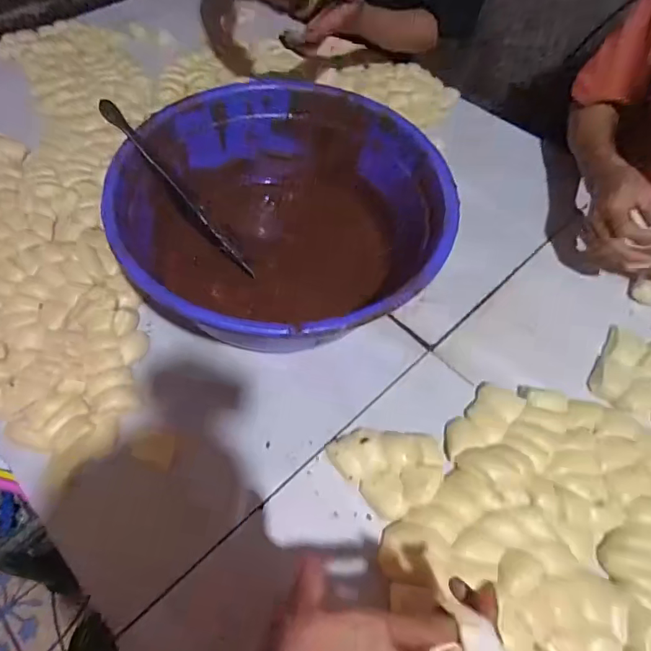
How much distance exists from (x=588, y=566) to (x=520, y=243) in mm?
491

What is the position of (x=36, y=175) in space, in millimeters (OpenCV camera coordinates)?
(-480, -249, 709)

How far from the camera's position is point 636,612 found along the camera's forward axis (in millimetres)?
494

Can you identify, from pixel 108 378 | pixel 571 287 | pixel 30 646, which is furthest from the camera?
pixel 30 646

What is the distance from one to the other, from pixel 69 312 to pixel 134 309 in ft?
0.29

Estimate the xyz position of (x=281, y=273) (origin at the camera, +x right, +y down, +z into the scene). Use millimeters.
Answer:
(-83, -89, 801)

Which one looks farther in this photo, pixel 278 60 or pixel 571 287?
pixel 278 60

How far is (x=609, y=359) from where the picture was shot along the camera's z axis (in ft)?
2.15

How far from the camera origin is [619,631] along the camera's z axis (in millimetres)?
484

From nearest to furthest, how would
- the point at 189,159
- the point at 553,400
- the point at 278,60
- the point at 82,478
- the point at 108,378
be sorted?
the point at 82,478, the point at 108,378, the point at 553,400, the point at 189,159, the point at 278,60

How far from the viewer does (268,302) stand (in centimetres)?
80.8

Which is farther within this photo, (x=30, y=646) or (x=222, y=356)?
(x=30, y=646)

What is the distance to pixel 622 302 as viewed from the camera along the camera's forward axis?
28.97 inches

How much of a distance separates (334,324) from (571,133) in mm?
603

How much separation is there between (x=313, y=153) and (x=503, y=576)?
615 millimetres

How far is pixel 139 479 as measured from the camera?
1.724 feet

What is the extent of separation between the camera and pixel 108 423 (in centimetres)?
51.7

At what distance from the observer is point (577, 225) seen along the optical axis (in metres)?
0.81

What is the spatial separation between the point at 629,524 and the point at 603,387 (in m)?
0.17

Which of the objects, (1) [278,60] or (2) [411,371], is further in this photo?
(1) [278,60]

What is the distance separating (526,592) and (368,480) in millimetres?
181

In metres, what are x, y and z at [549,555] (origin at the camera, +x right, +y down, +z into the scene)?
(0.225, 0.238, 0.507)

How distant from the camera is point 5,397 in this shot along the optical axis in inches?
20.03
